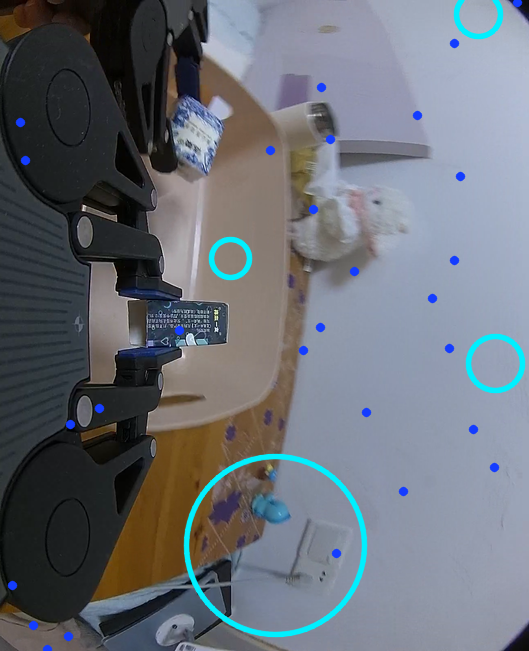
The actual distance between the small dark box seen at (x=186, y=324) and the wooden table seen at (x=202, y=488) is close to 13.5 inches.
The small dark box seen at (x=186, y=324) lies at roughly 5.1 inches from the camera.
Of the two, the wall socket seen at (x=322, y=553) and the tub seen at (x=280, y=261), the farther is the wall socket.
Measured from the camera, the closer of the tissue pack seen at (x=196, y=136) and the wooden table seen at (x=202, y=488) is the tissue pack.
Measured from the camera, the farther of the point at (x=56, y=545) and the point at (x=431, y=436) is the point at (x=431, y=436).
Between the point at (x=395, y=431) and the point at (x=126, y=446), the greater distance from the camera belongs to the point at (x=395, y=431).
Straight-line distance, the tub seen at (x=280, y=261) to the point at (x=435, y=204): 18.3 inches.
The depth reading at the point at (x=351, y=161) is 25.5 inches.
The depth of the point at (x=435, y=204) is 20.0 inches.
